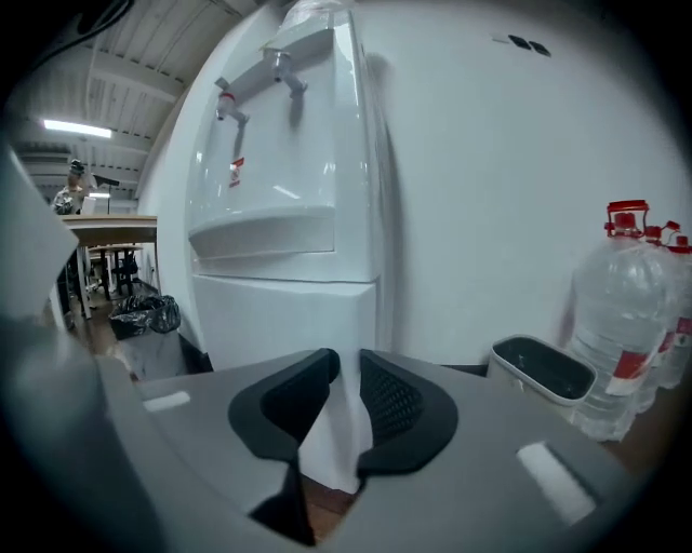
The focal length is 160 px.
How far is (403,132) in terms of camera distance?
1.144 ft

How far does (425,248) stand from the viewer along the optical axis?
0.378 m

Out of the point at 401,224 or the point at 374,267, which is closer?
the point at 374,267

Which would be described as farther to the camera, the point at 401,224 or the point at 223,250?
the point at 401,224

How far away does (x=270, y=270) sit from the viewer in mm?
145

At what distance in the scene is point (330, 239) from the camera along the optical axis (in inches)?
4.82

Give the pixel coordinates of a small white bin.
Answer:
(541,372)

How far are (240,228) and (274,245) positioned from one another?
0.118 ft

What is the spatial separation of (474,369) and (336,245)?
525 millimetres

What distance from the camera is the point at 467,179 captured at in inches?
12.41

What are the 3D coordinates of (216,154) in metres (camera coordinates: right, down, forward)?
(-0.218, -0.199, 0.195)

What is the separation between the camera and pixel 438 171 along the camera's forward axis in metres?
0.338

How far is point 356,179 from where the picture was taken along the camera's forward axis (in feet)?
0.371

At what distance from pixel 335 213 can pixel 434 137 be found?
441 mm

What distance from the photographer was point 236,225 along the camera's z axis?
0.126 m

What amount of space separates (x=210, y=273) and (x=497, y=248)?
559 mm

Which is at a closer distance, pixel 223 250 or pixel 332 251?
pixel 332 251

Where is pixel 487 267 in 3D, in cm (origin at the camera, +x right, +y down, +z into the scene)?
(34.3, -1.4, 32.7)
